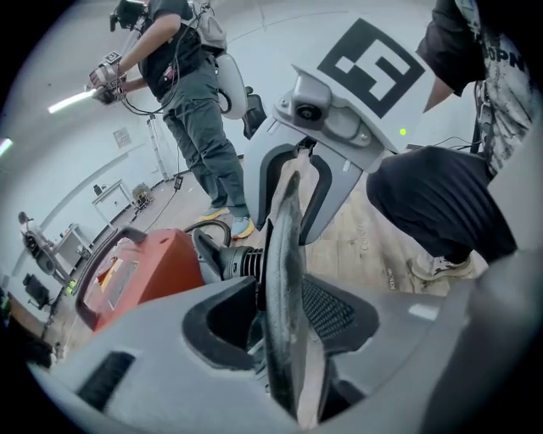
In this photo, of the grey bag at 284,225 and the wooden floor at 361,241, the one closer to the camera is the grey bag.
The distance of the grey bag at 284,225 from the spot at 252,103 is about 87 inches.
The distance from the camera to the spot at 239,136 comes out to 87 inches.
Along the camera's viewing axis, the spot at 238,127 is 83 inches out.
The spot at 204,245 has a depth from the camera of 5 inches.
The spot at 343,208 has a depth from the camera of 29 inches.
